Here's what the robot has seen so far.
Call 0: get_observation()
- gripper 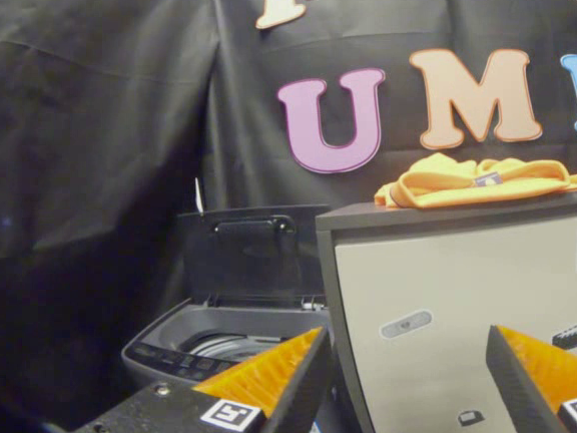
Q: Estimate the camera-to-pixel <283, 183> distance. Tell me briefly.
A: Depth: 90.0 cm.
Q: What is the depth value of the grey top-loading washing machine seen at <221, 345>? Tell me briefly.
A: Maybe 65.7 cm.
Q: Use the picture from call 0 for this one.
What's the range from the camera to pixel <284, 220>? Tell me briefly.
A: 64.5 cm.
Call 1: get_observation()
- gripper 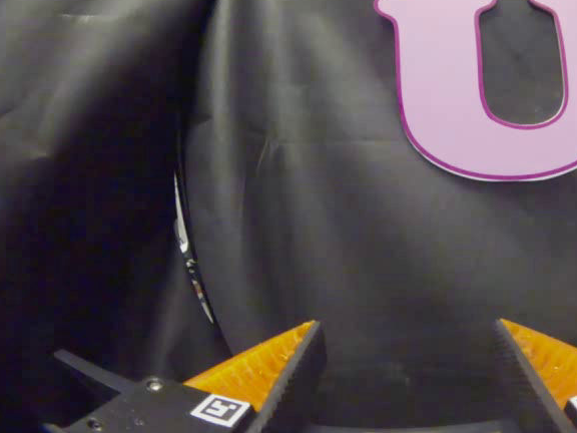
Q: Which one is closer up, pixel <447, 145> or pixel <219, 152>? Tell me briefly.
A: Pixel <447, 145>, I think.
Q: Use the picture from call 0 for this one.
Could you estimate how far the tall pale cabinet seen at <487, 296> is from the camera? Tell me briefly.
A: The tall pale cabinet seen at <487, 296> sits about 28.4 cm away.
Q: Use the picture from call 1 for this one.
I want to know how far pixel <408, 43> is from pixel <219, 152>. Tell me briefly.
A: I get 24.0 cm.
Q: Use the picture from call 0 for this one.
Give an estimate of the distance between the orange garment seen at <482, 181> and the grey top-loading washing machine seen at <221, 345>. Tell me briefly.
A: Best guess: 62.2 cm.
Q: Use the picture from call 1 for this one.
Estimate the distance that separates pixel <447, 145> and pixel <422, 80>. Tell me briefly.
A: 8.1 cm
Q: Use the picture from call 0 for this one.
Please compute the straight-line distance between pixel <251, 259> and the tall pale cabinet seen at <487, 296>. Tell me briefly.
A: Somewhere around 48.5 cm.
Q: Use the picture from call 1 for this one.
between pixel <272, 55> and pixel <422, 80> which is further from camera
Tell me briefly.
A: Pixel <272, 55> is further away.
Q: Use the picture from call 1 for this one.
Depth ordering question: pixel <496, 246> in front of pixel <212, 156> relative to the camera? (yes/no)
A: Yes.
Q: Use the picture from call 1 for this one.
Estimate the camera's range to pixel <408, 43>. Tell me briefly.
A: Maybe 27.6 cm.
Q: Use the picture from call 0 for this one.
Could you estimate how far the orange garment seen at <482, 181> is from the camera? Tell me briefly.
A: Around 28.9 cm.
